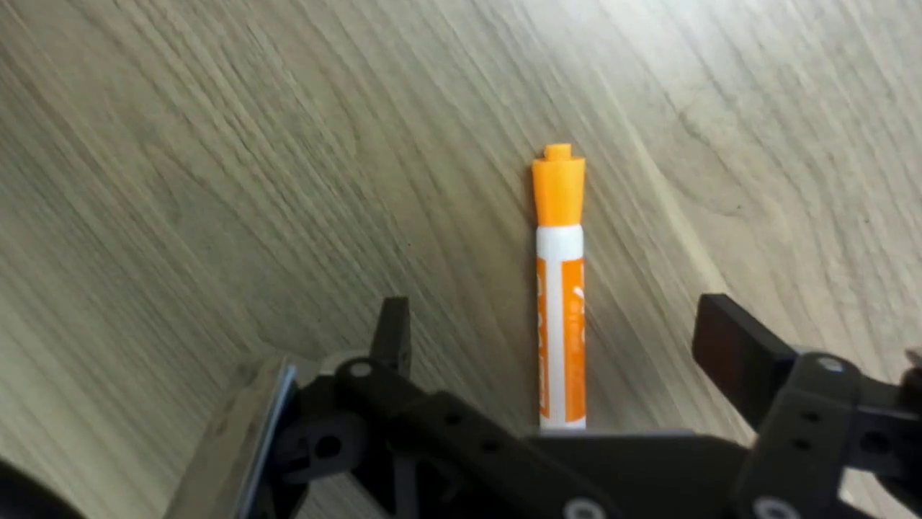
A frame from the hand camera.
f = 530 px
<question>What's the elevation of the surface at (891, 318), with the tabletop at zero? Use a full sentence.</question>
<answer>Measured up from the tabletop, the surface at (891, 318) is at 0.0 inches.</answer>
